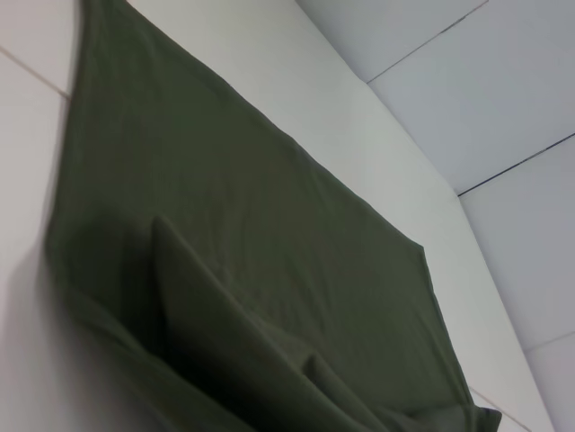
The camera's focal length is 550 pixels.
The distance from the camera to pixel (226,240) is 0.364 meters.
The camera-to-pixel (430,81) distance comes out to 1.016 meters.
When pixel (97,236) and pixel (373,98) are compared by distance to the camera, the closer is pixel (97,236).
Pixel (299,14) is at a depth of 0.836 meters.
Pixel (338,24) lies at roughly 0.908 meters from the camera.
